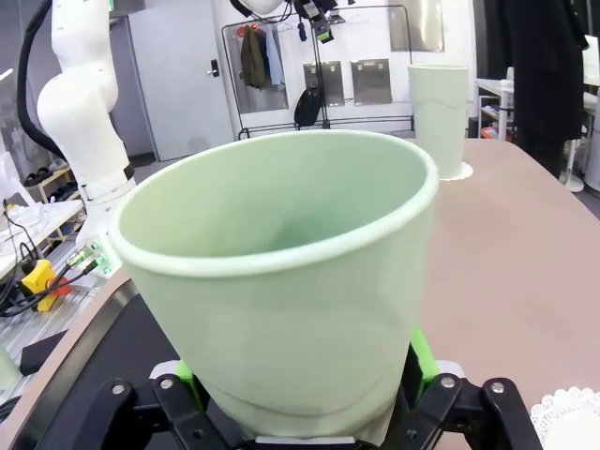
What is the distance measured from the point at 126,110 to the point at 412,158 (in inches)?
195.38

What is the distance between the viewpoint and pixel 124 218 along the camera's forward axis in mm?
80

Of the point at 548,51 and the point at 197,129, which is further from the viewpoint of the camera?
the point at 197,129

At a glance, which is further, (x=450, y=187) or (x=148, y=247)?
(x=450, y=187)

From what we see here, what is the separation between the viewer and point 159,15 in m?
3.15

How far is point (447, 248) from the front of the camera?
0.31 metres

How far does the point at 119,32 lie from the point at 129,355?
472.5cm

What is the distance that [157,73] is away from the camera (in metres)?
3.52

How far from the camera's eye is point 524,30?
1332mm

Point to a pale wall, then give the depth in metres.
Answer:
(225, 17), 3.200 metres

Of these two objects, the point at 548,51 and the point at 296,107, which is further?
the point at 296,107

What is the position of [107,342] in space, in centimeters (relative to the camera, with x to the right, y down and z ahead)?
(-16.9, 9.3, 24.8)

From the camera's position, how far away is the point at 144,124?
4.13 meters

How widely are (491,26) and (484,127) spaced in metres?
1.41

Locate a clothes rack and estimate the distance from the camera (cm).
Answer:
(272,65), 340.0 cm

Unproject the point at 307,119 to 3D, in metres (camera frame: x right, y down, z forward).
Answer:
(0.035, -1.266, 3.635)

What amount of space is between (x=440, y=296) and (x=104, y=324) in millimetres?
293

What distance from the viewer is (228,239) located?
0.12m

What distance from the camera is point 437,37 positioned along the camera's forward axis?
3102 mm
